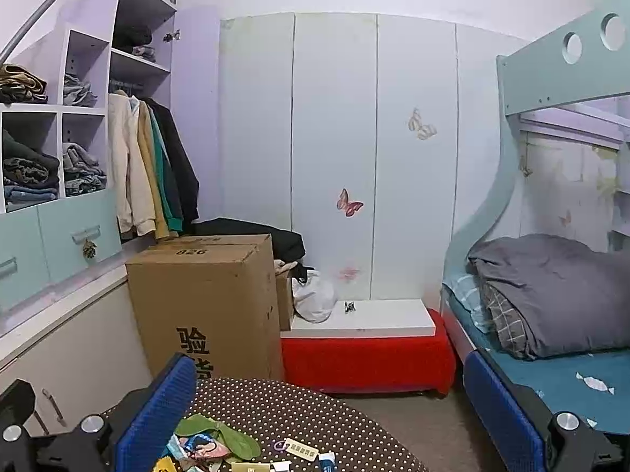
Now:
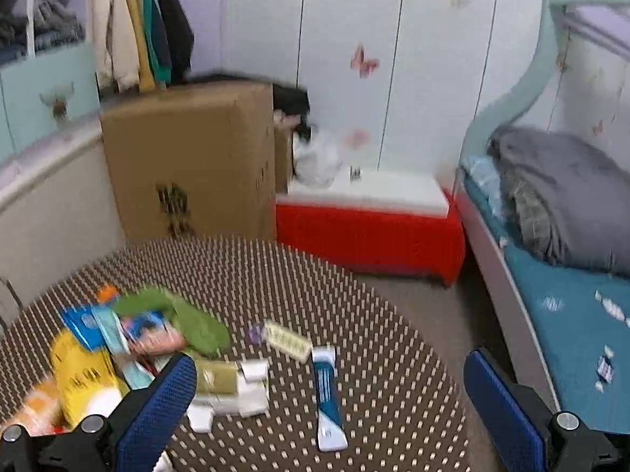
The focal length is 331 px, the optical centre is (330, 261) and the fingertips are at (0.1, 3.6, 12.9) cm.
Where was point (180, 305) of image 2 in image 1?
[222, 427]
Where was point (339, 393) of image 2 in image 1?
out of view
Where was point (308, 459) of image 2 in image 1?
out of view
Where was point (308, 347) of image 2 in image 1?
[315, 453]
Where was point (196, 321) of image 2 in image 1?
[235, 438]
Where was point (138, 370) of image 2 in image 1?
[197, 470]
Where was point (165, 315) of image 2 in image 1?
[212, 434]
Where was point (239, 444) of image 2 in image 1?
out of view
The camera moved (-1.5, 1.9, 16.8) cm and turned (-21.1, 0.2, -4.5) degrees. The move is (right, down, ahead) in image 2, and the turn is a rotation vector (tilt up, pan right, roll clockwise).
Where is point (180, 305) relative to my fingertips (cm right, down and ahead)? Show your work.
Match in image 1: (222, 427)
Lens distortion: too large to triangulate
Estimated depth ≈ 31.8 cm
Right of the camera ≈ -15.6 cm
Down from the camera ≈ 4.6 cm
From the fingertips = (right, down, depth) - fingertips = (-15.6, 4.6, 31.8) - (0.1, 3.6, 12.9) = (-15.7, 1.0, 18.9) cm
Between the fingers? no
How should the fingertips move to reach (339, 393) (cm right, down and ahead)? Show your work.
Match in image 1: out of view, so can't triangulate
Estimated depth ≈ 28.8 cm
Right of the camera ≈ 0.9 cm
Down from the camera ≈ 12.3 cm
From the fingertips = (right, down, depth) - fingertips = (0.9, 12.3, 28.8) - (0.1, 3.6, 12.9) = (0.8, 8.7, 15.9) cm
Between the fingers? no
